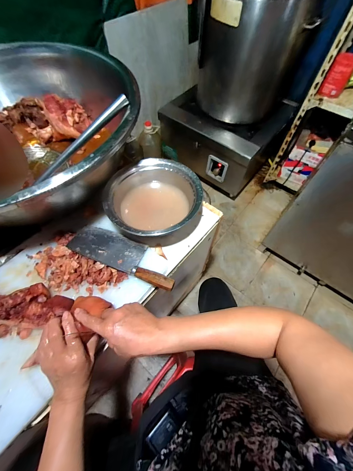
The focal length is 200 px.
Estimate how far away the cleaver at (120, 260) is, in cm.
48.8
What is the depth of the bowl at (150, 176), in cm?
55.9
